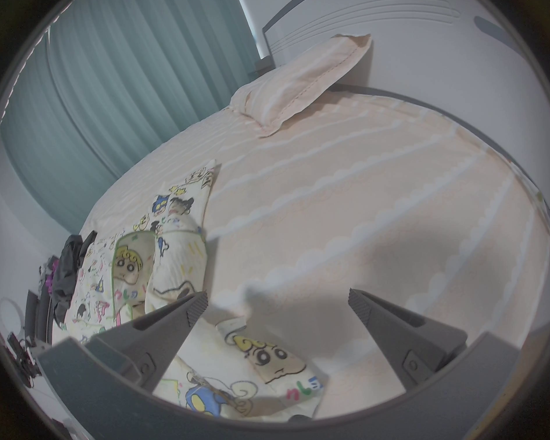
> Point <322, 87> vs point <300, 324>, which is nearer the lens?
point <300, 324>
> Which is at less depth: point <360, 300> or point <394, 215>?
point <360, 300>
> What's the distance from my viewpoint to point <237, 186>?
about 8.5 inches
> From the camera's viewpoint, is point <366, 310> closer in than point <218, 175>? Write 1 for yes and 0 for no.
1
